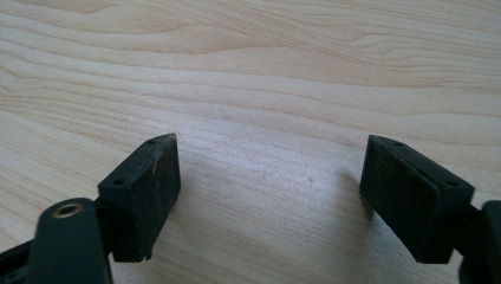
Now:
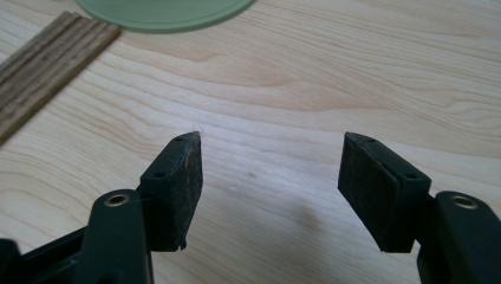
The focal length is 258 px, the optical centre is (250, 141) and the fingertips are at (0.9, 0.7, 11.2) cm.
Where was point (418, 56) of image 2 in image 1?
out of view
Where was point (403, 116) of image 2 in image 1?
[303, 52]
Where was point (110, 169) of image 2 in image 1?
out of view
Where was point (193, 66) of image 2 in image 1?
[80, 18]
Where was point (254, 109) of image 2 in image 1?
[139, 55]
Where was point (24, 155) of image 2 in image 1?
out of view
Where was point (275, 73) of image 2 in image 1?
[169, 20]
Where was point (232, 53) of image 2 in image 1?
[126, 3]
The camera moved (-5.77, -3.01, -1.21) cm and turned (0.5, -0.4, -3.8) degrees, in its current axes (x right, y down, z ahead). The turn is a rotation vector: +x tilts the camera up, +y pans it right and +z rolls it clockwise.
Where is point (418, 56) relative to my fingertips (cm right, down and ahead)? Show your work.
In image 1: out of view, so can't triangulate
Depth ≈ 17.6 cm
Right of the camera ≈ 11.7 cm
Down from the camera ≈ -5.9 cm
From the fingertips = (right, down, depth) − fingertips = (11.7, -5.9, 17.6) − (0.9, 0.7, 11.2) = (10.8, -6.6, 6.4) cm
Between the fingers? no
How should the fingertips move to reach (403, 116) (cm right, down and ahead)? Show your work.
In image 1: (303, 52)
Lens distortion: small
Without the rotation = (303, 52) rotated by (-0.5, 0.4, 3.8) degrees = (310, 58)
Parallax in x = 310 − 403 = -93 px
Pixels from centre = 310 − 250 = 60 px
Depth = (focal length × move right − pixels from centre × move ahead) / parallax = (258 × (-5.77) − 60 × (-1.21)) / (-93) = (-1488.66 − (-72.6)) / (-93) = -1416.06 / (-93) = 15.2 cm
Right of the camera = (x − centre x) × depth / focal length = (403 − 250) × 15.2 / 258 = 9.0 cm
Down from the camera = (y − centre y) × depth / focal length = (116 − 141) × 15.2 / 258 = -1.5 cm
From the fingertips = (right, down, depth) − fingertips = (9.0, -1.5, 15.2) − (0.9, 0.7, 11.2) = (8.1, -2.2, 4.0) cm
Between the fingers? no
